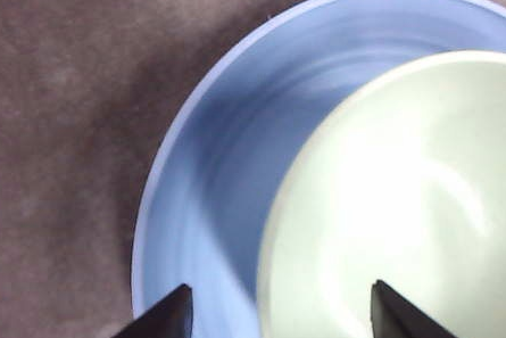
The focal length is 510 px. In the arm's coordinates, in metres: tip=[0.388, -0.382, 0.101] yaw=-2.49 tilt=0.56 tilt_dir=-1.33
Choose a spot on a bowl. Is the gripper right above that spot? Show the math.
Bowl: pixel (446, 242)
Going straight down, the gripper lands at: (266, 290)
Gap right in the picture ≈ 0.084 m
Gap up in the picture ≈ 0.014 m
Picture right, in the arm's axes = (cos(yaw), sin(yaw)) = (cos(-2.49), sin(-2.49)) = (-0.795, -0.606)
Picture up, in the arm's axes = (-sin(yaw), cos(yaw)) = (0.606, -0.795)
Move = gap right * picture right + gap up * picture up = 0.084 * (-0.795, -0.606) + 0.014 * (0.606, -0.795) = (-0.058, -0.062) m
New position = tip + move = (0.388, -0.382) + (-0.058, -0.062) = (0.330, -0.444) m
Distance to move = sqrt((-0.058)^2 + (-0.062)^2) = 0.085 m
Lined up (within 0.02 m)? 0.085 >= 0.02, so no
